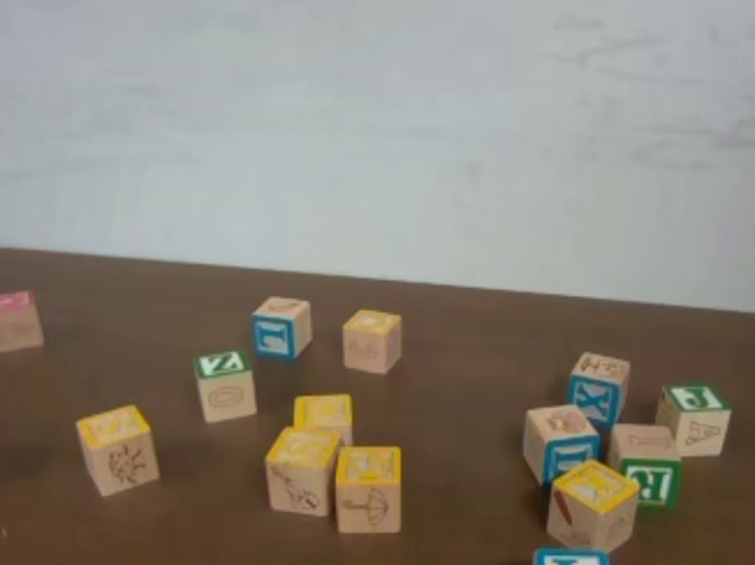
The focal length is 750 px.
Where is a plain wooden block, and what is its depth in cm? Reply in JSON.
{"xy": [367, 475], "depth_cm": 35.9}
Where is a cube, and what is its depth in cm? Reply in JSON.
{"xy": [114, 434], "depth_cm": 38.3}
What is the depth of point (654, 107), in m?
0.545
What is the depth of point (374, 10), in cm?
54.8
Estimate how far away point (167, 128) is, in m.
0.619
